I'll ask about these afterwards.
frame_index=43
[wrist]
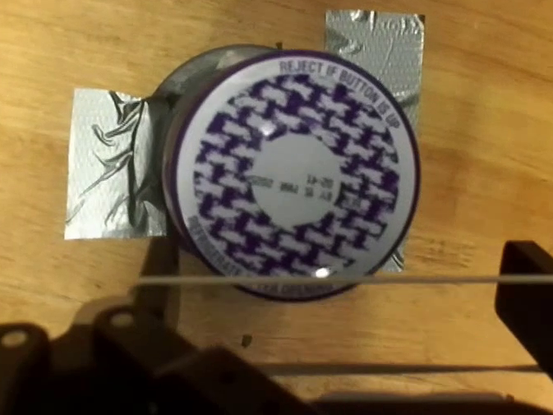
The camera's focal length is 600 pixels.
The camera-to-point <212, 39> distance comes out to 27.6 cm.
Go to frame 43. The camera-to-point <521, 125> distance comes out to 30.3 cm.
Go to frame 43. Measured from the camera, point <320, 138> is 16.4 cm away.
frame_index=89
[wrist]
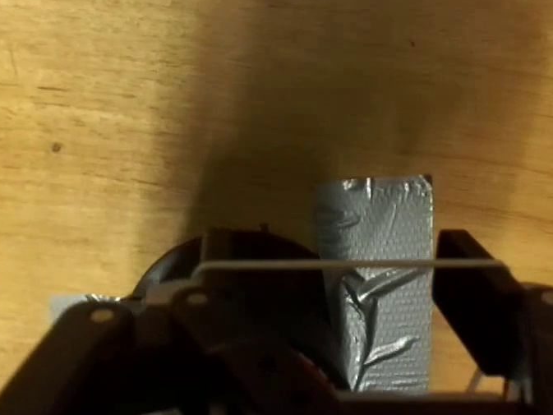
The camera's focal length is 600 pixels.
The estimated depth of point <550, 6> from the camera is 23.7 cm.
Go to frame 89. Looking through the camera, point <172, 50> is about 23.2 cm away.
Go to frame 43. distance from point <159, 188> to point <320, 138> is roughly 13.3 cm
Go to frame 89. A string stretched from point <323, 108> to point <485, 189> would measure 7.5 cm.
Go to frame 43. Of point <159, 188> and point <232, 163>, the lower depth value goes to point <232, 163>.
